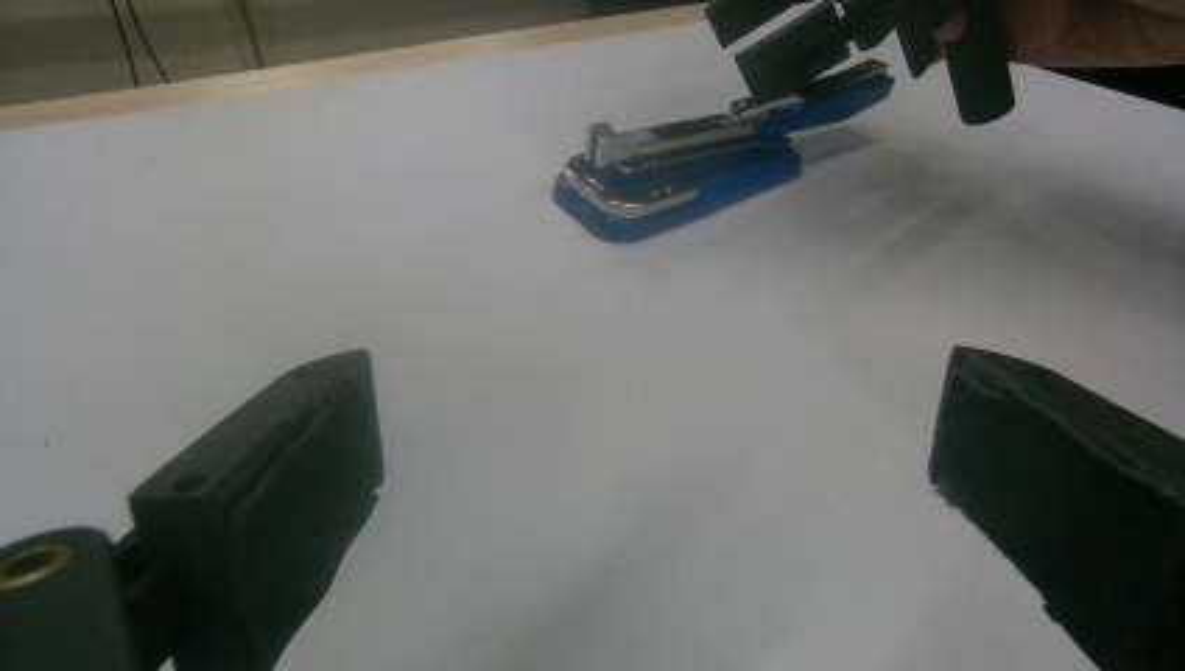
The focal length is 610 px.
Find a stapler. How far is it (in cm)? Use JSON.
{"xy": [655, 174], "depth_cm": 27.8}
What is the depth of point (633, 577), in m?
0.159
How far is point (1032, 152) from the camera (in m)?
0.375
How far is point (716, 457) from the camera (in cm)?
19.0
